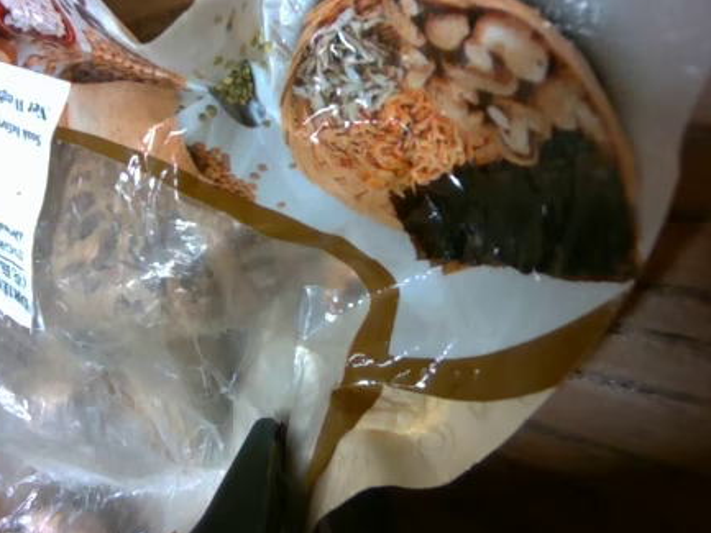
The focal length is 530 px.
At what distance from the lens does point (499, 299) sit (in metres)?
0.081

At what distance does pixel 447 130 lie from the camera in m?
0.078

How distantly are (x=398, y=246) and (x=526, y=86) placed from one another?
0.098 ft

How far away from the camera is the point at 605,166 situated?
2.86 inches

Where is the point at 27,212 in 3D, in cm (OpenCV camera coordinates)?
(-7.3, -1.2, 11.2)

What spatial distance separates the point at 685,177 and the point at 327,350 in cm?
5.8

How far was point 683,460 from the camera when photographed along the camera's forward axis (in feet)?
0.237

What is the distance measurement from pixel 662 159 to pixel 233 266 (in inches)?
2.83

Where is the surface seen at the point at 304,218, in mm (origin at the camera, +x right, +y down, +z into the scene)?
(-9, -8, 93)

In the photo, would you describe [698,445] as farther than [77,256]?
No

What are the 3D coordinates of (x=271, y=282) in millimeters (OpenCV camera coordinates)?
(-16, 3, 100)

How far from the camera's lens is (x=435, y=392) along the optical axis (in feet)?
0.285

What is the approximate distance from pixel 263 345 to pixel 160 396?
3.1 centimetres

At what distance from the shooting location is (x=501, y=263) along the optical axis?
0.261ft

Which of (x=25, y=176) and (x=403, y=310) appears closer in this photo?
(x=403, y=310)

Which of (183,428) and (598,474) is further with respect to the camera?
(183,428)

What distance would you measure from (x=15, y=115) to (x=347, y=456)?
9.8 cm

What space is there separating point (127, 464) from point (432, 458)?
7.6cm

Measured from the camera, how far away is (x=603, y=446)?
0.077m

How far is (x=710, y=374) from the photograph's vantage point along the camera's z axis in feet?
0.231

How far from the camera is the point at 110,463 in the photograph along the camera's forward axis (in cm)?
12.5
